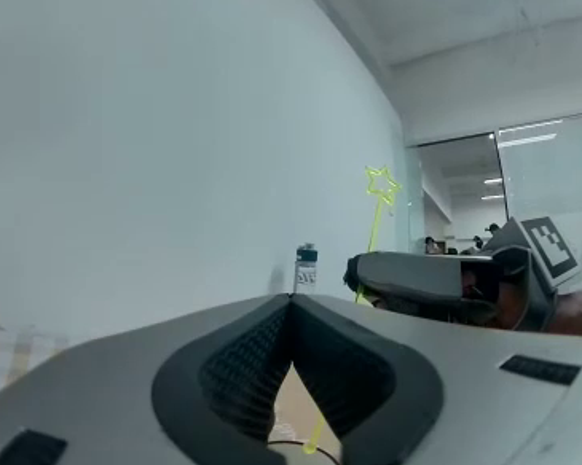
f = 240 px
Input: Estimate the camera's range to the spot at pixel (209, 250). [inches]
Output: That's 25.4 inches.
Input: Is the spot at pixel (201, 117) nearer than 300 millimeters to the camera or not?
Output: no
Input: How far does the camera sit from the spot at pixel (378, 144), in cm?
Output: Around 165.3 centimeters.
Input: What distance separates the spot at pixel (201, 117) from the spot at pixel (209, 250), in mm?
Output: The distance is about 370 millimeters.
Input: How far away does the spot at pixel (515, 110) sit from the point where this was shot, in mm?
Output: Close to 1789 millimeters.
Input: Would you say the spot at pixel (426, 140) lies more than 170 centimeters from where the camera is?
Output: yes
